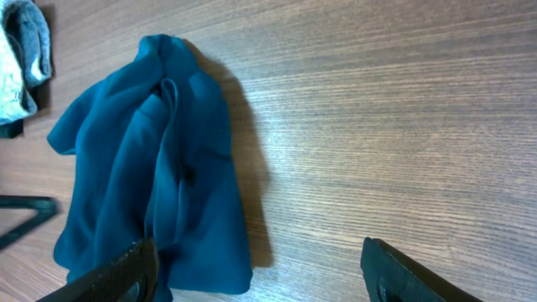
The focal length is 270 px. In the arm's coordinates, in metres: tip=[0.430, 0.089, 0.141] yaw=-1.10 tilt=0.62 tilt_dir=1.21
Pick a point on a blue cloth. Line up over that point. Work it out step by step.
Blue cloth: at (185, 209)
Where the gripper would land: (344, 194)
Gap right in the picture ≈ -0.127 m
Gap up in the picture ≈ -0.015 m
Picture right, in the arm's axes = (cos(yaw), sin(yaw)) = (cos(-1.10), sin(-1.10)) = (0.454, -0.891)
Picture up, in the arm's axes = (-sin(yaw), cos(yaw)) = (0.891, 0.454)
Move = gap right × picture right + gap up × picture up = -0.127 × (0.454, -0.891) + (-0.015) × (0.891, 0.454) = (-0.071, 0.106) m
Target = tip + move = (0.430, 0.089) + (-0.071, 0.106) = (0.359, 0.195) m
Distance to move = √((-0.071)² + 0.106²) = 0.128 m
Lined up before the move (within 0.02 m)? 0.128 ≥ 0.02, so no
